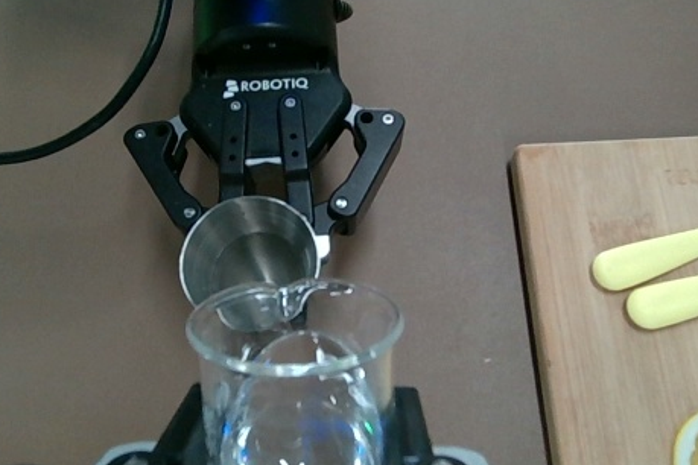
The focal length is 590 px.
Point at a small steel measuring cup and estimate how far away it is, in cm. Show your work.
Position in the image: (253, 262)
Edges: (180, 259), (312, 230)
Size in pixels = √((312 − 180)² + (259 − 230)²) = 135 px
Real size ≈ 5.1 cm
Distance from the camera = focal length × real size ÷ size in pixels = 590 × 5.1 ÷ 135 = 22.3 cm
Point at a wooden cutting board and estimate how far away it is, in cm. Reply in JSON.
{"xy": [586, 341], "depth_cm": 30.5}
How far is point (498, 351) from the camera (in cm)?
32.3
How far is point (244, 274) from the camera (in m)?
0.229
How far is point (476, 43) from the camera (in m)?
0.397
